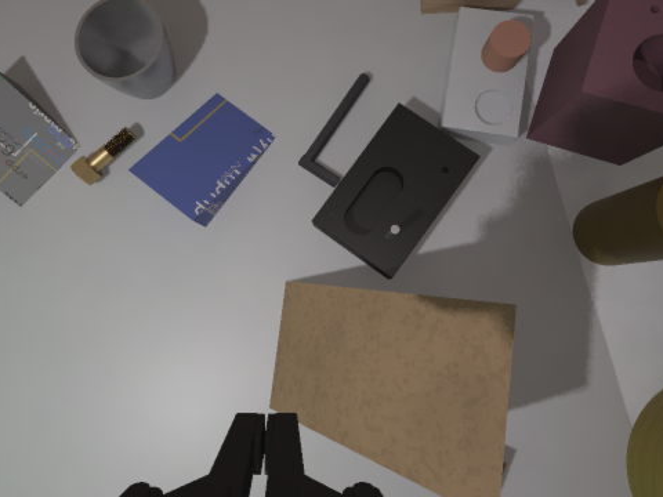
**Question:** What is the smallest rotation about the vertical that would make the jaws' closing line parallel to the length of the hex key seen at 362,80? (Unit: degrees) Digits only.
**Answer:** 56

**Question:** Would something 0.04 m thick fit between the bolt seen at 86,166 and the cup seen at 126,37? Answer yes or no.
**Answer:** No.

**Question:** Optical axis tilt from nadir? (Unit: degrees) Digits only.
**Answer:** 6

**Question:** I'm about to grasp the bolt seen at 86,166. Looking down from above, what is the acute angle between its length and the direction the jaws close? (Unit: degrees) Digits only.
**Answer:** 41

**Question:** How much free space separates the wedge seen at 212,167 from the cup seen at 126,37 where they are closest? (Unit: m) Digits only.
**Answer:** 0.03

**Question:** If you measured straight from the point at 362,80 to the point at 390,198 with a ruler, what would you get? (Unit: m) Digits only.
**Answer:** 0.09

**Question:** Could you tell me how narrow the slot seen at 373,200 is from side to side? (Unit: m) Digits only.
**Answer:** 0.02

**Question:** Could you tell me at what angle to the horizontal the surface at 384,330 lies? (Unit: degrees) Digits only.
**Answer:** 48

